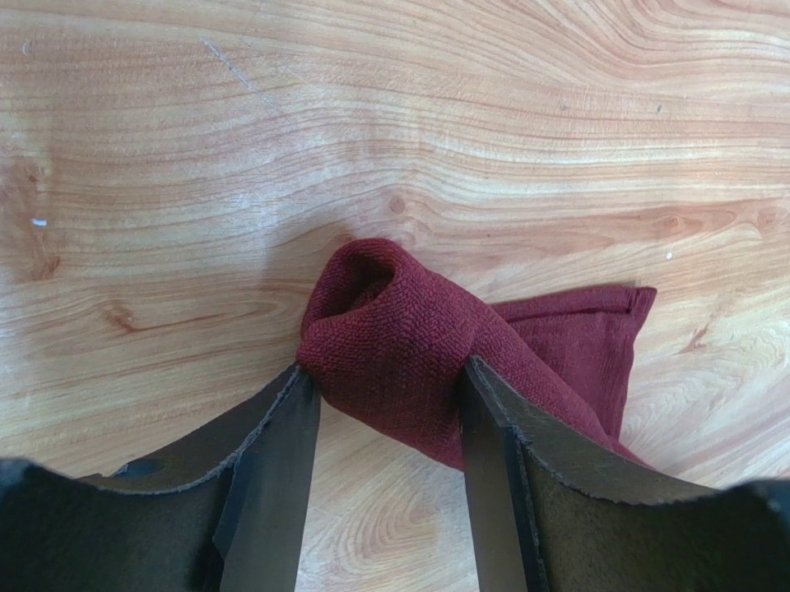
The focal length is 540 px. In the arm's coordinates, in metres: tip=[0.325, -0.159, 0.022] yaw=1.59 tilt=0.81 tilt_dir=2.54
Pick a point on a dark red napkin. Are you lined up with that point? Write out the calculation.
Dark red napkin: at (393, 330)
Where the gripper would land if lowered vertically: (389, 368)
Gap right in the image ≈ -0.005 m
Gap up in the image ≈ 0.015 m
Image right, in the arm's axes = (cos(yaw), sin(yaw)) = (cos(1.59), sin(1.59)) = (-0.019, 1.000)
Image up, in the arm's axes = (-sin(yaw), cos(yaw)) = (-1.000, -0.019)
Move = gap right · image right + gap up · image up = -0.005 · (-0.019, 1.000) + 0.015 · (-1.000, -0.019) = (-0.015, -0.005) m
Goal = tip + move = (0.325, -0.159) + (-0.015, -0.005) = (0.310, -0.164) m
Length of the move = √((-0.015)² + (-0.005)²) = 0.016 m
Lined up (within 0.02 m)? 0.016 < 0.02, so yes
